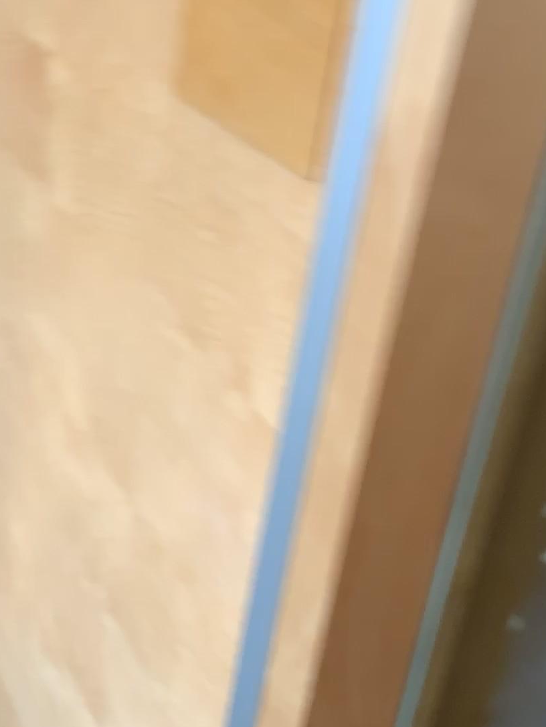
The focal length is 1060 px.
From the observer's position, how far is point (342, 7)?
653 mm

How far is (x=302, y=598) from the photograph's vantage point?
30.2 inches

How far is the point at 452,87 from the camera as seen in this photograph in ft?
1.90

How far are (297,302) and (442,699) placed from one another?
1.38ft

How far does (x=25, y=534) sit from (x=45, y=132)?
49 cm

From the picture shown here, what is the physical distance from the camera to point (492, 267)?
64cm

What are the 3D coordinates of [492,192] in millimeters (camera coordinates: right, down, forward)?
(127, -99, 614)

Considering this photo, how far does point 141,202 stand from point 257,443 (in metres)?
0.26

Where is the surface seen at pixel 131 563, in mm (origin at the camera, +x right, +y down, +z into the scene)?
(-136, 191, 1032)

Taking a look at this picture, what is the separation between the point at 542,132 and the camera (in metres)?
0.62

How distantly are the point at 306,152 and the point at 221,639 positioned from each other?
404 mm

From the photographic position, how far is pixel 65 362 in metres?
1.12

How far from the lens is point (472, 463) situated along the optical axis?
751 mm

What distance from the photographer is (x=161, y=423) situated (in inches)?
36.6

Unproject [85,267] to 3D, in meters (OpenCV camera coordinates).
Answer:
(-0.19, -0.10, 1.05)

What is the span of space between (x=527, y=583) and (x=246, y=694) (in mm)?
264

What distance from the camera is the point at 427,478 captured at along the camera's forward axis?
2.39 ft
